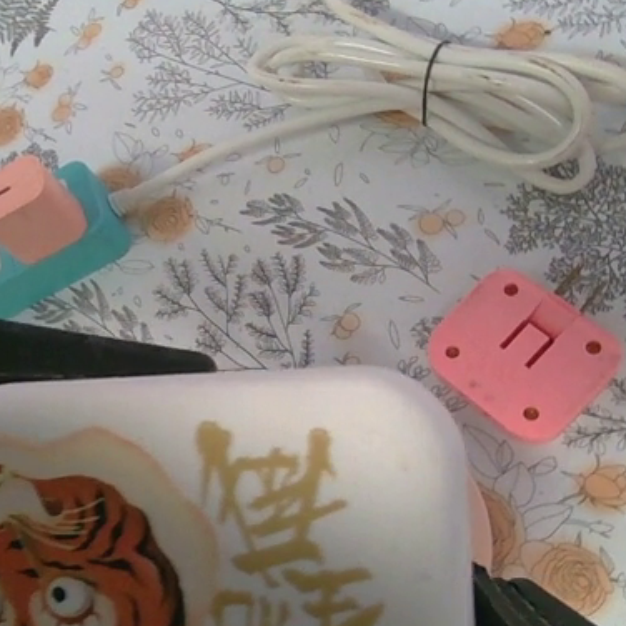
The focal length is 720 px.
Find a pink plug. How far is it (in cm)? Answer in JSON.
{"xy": [521, 355], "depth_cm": 29.1}
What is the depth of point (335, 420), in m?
0.07
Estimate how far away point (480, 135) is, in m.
0.33
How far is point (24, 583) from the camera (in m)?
0.07
